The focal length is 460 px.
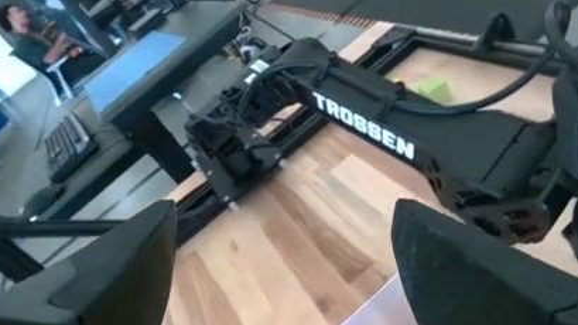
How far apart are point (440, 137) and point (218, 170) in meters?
0.539

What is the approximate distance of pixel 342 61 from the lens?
0.383 m

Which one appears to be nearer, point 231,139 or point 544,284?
point 544,284

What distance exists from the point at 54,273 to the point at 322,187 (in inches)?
24.41

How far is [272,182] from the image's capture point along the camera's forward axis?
0.758 meters

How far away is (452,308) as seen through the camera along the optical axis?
8.5 cm

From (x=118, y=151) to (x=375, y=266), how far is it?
0.776 meters

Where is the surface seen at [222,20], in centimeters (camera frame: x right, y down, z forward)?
(-16.5, -35.1, 110.5)

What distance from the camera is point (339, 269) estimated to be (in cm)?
55.6

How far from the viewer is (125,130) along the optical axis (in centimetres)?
108.5

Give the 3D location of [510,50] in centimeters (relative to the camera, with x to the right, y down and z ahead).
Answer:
(30.5, -15.6, 65.8)

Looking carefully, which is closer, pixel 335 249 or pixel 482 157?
pixel 482 157

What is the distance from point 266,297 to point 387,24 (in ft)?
2.013

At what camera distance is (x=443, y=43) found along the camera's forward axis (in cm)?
76.0

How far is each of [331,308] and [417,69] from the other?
0.431 metres

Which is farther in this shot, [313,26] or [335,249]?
[313,26]

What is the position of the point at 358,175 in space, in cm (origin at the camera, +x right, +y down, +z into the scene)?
(9.5, 1.8, 65.8)

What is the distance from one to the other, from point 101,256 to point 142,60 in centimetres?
129.1

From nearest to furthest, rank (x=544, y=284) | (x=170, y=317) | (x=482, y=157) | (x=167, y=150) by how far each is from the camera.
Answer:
(x=544, y=284) < (x=482, y=157) < (x=170, y=317) < (x=167, y=150)

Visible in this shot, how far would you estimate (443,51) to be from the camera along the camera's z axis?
763 millimetres

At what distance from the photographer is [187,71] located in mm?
1102

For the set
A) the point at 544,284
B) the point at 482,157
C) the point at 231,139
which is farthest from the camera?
the point at 231,139

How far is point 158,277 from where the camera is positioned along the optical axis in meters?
0.092
